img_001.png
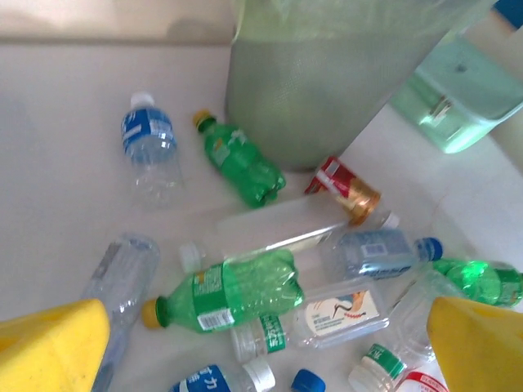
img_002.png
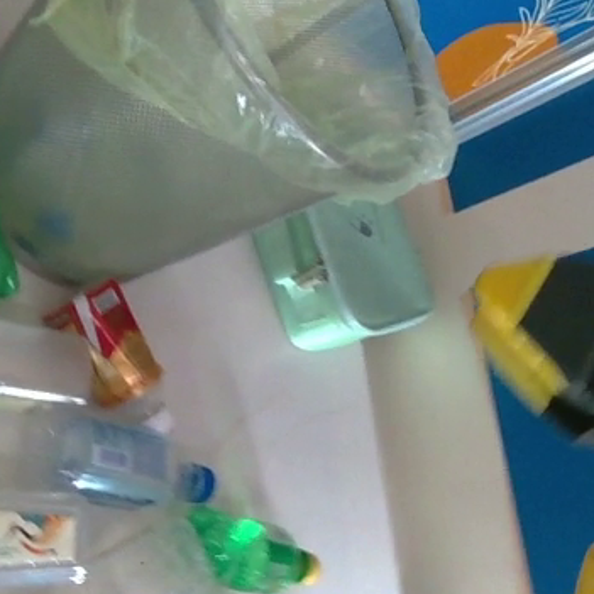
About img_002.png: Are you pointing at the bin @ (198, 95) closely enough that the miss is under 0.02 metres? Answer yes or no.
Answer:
No.
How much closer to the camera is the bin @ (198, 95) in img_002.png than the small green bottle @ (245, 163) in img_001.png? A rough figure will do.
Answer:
0.06 metres.
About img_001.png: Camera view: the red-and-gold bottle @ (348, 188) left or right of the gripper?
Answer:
Right.
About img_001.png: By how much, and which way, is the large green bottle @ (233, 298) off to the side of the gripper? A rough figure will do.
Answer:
Left 0.03 metres.
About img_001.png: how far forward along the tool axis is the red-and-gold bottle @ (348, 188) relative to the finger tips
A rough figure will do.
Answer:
0.32 metres.
